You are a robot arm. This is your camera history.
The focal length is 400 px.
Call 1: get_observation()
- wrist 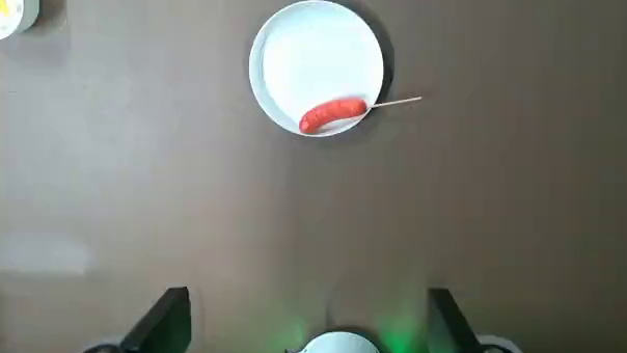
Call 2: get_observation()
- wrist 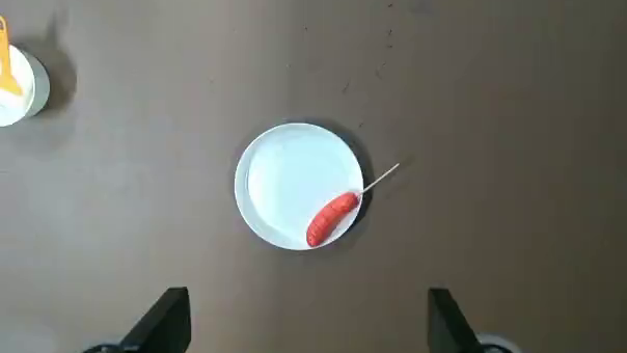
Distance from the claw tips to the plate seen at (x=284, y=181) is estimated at 43.6 cm.
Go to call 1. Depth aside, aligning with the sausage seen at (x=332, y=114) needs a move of 0.6 cm right and 5.8 cm up.
